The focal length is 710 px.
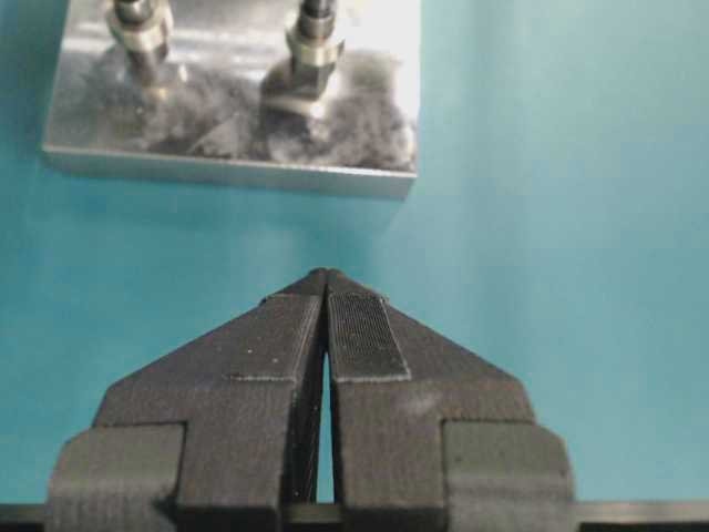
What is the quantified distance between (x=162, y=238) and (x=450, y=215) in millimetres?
121

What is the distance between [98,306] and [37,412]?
4.5 cm

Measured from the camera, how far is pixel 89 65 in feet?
0.939

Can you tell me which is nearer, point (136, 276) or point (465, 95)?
point (136, 276)

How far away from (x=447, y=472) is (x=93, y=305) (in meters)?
0.231

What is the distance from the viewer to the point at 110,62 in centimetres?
28.7

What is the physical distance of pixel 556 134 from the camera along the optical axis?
1.036 feet

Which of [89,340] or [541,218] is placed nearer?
[89,340]

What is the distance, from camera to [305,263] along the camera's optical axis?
0.947 ft

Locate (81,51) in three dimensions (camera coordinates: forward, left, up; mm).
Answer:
(288, 106, 86)

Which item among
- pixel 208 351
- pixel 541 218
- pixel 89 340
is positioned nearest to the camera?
pixel 208 351

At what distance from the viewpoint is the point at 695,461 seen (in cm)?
27.6

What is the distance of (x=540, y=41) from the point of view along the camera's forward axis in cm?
33.0

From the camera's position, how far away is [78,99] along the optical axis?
281 mm

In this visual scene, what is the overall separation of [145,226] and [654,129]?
230mm

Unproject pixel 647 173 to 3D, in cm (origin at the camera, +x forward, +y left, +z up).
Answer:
(31.3, -13.6, 3.9)

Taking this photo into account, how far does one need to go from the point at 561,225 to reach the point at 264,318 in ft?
0.711

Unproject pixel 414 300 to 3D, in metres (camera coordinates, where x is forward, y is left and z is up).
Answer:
(0.288, -0.030, -0.016)

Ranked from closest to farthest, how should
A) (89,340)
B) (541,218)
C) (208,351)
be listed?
(208,351) → (89,340) → (541,218)

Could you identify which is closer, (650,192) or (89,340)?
(89,340)

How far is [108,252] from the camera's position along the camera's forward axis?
284mm

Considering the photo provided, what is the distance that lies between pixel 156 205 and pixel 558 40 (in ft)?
0.657

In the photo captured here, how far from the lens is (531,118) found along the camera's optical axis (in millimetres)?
317
